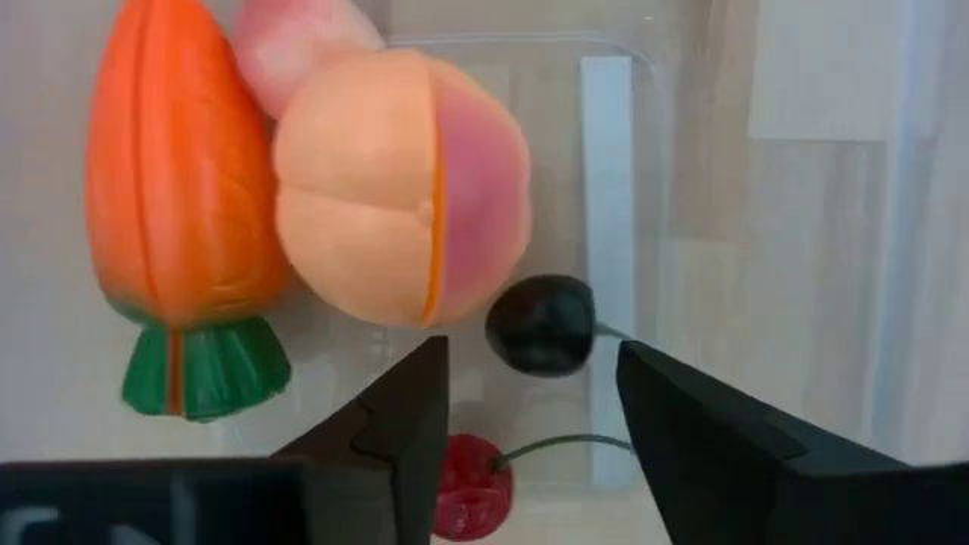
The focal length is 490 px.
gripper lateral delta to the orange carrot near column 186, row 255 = left: 2.7 in
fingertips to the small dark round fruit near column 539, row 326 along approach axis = 0.3 in
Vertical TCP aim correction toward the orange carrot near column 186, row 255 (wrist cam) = up
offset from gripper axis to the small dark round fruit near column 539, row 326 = right: 0.1 in, then up: 0.2 in
